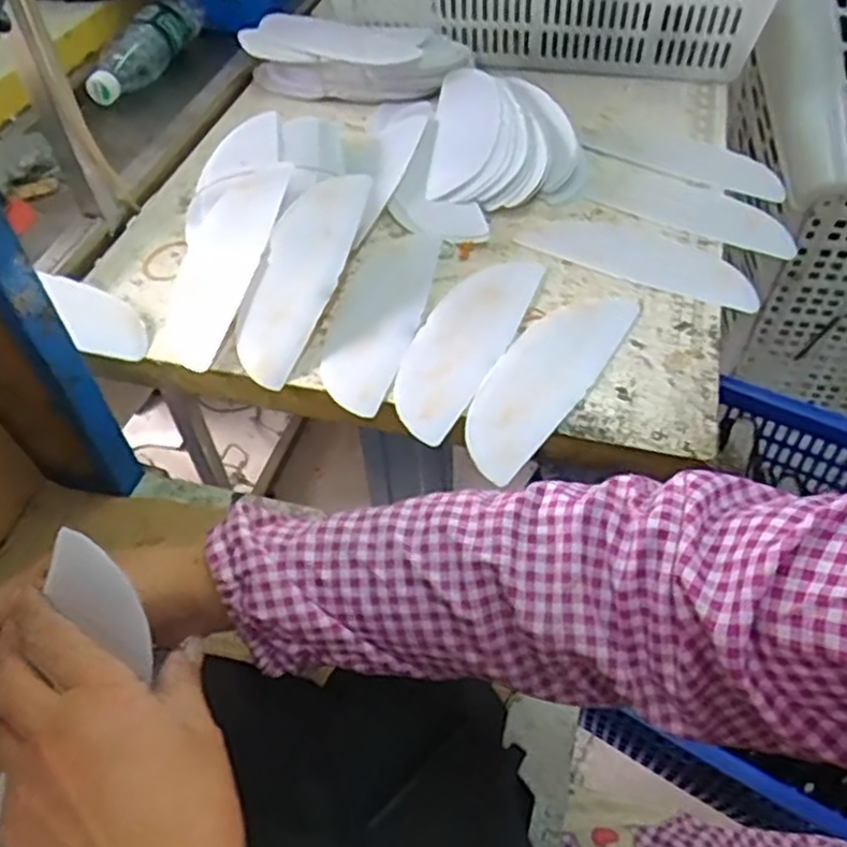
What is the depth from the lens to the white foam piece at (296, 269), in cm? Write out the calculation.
Opposite edges: (346, 174), (262, 387)
Physical span across the line of sight ≈ 18.5 cm
Span in pixels = sqrt((346 - 262)^2 + (387 - 174)^2) = 229 px
Focal length ≈ 770 px
Depth = focal length * physical span / span in pixels = 770 * 18.5 / 229 = 62.2 cm
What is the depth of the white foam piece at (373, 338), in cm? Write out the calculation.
Opposite edges: (420, 233), (338, 405)
Physical span across the line of sight ≈ 15.5 cm
Span in pixels = sqrt((420 - 338)^2 + (405 - 233)^2) = 191 px
Depth = focal length * physical span / span in pixels = 770 * 15.5 / 191 = 62.5 cm
